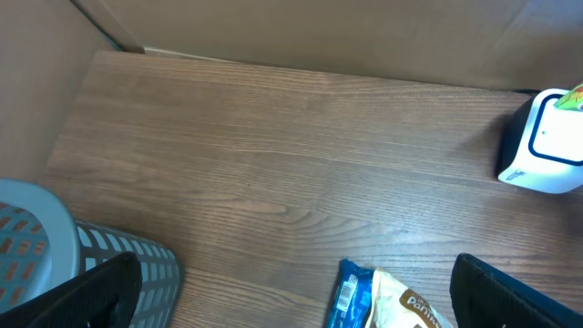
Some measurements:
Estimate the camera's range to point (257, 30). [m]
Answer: 0.510
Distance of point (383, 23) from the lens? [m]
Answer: 0.428
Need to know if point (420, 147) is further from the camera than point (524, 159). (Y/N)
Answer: Y
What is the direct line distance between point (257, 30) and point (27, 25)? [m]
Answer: 0.411
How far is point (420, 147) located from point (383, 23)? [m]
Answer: 0.200
